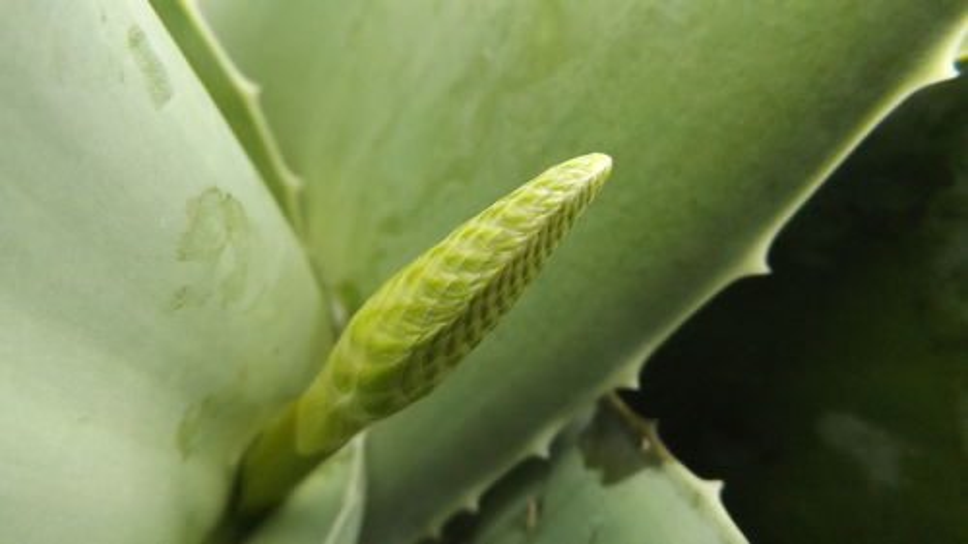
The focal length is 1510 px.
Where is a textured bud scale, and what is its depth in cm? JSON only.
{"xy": [417, 330], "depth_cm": 25.1}
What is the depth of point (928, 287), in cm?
30.0
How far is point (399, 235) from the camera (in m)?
0.313
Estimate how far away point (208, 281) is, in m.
0.274
